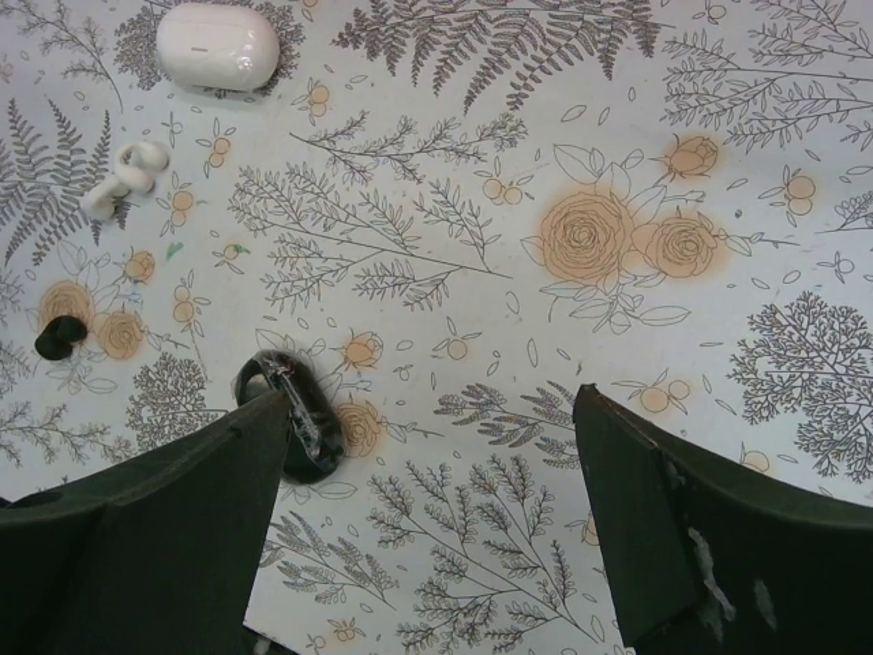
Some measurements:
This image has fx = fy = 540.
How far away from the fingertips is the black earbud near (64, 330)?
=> My estimate: 25 cm.
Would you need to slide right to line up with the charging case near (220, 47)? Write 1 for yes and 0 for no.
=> 0
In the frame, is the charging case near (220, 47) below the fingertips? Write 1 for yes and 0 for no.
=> 0.
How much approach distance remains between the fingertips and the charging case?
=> That'd be 20 cm.
